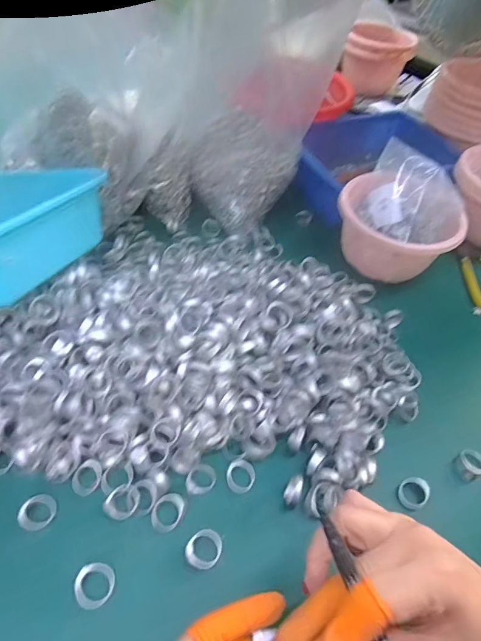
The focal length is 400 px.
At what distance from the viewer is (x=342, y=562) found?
0.211 metres

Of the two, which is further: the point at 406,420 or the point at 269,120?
the point at 269,120

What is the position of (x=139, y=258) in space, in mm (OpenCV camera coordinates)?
(-130, -80, 519)

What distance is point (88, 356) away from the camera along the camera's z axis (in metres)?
0.366

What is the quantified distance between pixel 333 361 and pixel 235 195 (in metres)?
0.276

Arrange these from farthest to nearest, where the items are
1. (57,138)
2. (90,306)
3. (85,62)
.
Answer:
(85,62) → (57,138) → (90,306)

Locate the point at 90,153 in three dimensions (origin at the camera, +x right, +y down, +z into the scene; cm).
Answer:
(-16.8, -18.7, 45.2)

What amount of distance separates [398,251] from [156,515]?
0.377 m

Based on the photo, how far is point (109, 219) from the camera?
501 millimetres

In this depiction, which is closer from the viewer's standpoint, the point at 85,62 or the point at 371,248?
the point at 371,248

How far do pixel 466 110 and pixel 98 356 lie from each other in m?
0.678

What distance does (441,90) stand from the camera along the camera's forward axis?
654mm

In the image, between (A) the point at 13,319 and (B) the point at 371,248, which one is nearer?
(A) the point at 13,319

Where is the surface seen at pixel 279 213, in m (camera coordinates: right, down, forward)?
(0.058, -0.160, 0.607)

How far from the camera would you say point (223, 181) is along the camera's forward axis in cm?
54.9

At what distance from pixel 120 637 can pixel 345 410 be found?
9.88 inches

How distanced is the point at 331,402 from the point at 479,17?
73.7 centimetres

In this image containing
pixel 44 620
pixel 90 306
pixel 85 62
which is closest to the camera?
pixel 44 620

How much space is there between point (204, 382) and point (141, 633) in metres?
0.195

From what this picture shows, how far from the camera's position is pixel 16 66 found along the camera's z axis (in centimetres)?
77.4

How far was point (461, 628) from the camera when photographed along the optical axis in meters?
0.196

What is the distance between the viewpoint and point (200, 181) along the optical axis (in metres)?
0.563

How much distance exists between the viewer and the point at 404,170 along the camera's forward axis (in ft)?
1.726
